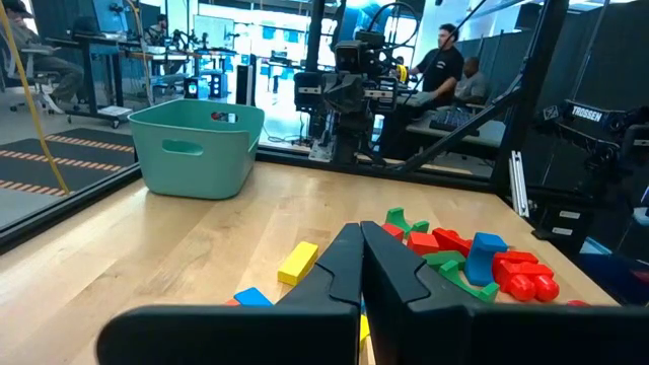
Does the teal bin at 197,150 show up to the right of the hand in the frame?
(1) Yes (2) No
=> (2) No
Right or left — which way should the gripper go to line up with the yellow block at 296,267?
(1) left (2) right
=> (1) left
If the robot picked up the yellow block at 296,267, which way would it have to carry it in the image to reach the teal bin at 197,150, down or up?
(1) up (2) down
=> (1) up
